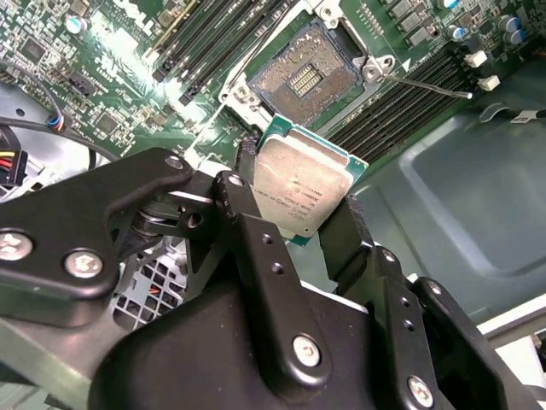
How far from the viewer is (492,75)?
21.1cm

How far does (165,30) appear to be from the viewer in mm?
205

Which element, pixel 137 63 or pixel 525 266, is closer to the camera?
pixel 525 266

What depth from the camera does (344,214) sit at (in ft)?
0.47

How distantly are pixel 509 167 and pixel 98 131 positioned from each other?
0.27 metres

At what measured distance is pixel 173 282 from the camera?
31.6 cm

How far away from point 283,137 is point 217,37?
4.27 inches

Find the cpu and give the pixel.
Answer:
[300,181]

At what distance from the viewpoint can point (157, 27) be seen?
204 millimetres

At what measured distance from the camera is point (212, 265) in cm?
9.6

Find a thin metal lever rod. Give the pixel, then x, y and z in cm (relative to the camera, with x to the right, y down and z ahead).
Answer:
[426,85], at (10.3, -7.8, 22.2)

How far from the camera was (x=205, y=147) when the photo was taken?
24.9 centimetres

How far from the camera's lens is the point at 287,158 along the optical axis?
0.14 metres

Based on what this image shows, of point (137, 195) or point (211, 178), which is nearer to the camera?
point (137, 195)

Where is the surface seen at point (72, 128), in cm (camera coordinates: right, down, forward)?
(-14.2, -5.3, 23.7)

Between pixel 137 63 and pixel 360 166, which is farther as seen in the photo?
pixel 137 63

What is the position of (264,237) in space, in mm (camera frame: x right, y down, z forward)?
(-2, 9, 88)

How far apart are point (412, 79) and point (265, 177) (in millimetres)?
146

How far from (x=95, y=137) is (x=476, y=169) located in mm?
256
